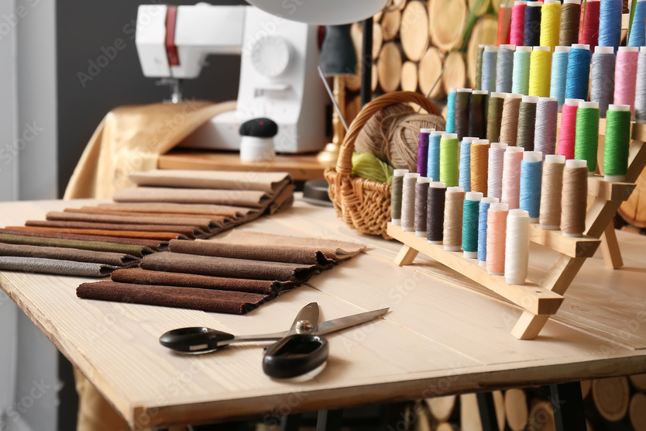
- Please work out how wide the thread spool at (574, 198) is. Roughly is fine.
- It measures about 0.02 meters.
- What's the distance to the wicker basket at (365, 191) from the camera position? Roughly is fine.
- It's about 1.35 meters away.
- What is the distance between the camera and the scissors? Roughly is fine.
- It's about 0.93 meters away.
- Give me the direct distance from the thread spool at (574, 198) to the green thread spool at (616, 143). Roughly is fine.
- About 0.06 meters.
